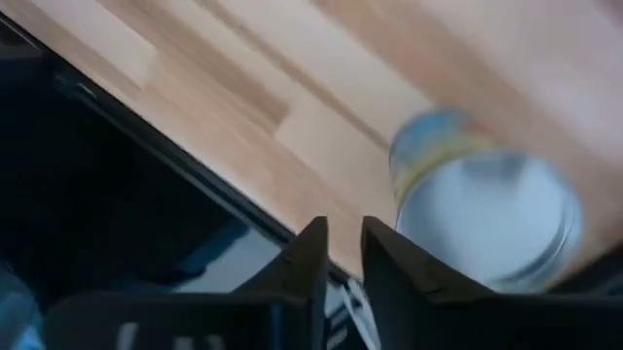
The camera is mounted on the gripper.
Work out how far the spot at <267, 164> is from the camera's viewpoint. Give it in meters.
Around 0.247 m.
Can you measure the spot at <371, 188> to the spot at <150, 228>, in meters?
0.218 m
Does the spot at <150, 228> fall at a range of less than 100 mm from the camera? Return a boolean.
False
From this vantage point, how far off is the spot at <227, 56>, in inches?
Estimated at 8.8 in.
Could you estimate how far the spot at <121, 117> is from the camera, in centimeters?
Around 26.4 cm.
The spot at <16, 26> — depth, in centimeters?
Close to 25.9 cm.
